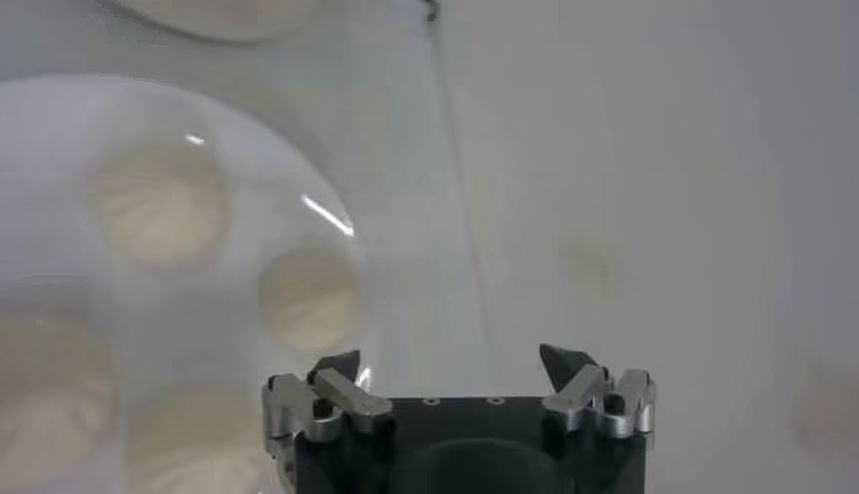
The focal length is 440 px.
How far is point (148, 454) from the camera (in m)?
0.27
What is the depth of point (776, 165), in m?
0.37
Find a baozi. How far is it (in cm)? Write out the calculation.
Location: (306, 298)
Endpoints: (308, 249), (308, 353)
Size in pixels = 353 - 249 = 104 px
Physical size ≈ 8.6 cm
Distance from the camera = focal length · physical size / size in pixels = 440 · 8.6 / 104 = 36.4 cm
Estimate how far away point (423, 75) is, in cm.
55.1
